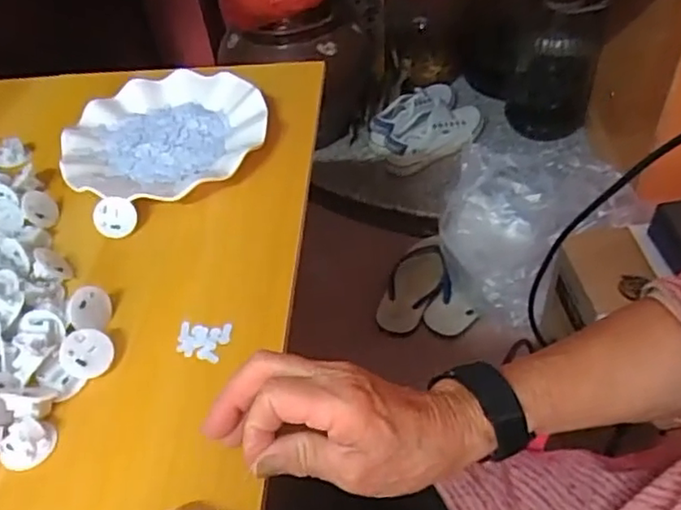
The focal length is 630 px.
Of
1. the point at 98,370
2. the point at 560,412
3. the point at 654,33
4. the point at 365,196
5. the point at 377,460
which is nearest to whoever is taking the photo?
the point at 377,460

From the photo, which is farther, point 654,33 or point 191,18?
point 191,18

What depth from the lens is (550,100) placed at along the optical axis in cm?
123.5

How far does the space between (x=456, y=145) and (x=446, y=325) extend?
391 mm

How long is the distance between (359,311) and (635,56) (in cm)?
88.6

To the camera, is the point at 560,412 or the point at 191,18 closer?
the point at 560,412

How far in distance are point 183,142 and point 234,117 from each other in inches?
2.14

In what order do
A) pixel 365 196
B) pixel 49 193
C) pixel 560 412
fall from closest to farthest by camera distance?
1. pixel 560 412
2. pixel 49 193
3. pixel 365 196

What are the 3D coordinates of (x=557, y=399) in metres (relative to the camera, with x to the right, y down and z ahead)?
(0.126, 0.084, 0.367)

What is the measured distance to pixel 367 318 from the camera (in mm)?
1658

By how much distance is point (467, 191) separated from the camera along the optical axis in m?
1.117

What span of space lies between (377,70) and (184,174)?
964mm

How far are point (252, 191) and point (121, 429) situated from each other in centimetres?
23.8

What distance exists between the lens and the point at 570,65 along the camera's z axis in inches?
46.58

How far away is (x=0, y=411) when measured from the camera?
39.2 cm

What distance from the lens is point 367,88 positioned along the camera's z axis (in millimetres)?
1292

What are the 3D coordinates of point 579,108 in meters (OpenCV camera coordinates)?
(0.475, -0.291, 1.246)

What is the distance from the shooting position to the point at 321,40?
1151 millimetres

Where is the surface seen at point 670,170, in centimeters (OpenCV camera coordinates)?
(53.1, -13.6, 100.9)

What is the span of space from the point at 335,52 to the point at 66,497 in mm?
967

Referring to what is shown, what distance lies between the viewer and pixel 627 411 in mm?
386

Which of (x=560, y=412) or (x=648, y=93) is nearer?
(x=560, y=412)

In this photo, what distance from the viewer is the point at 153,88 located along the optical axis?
2.104 feet
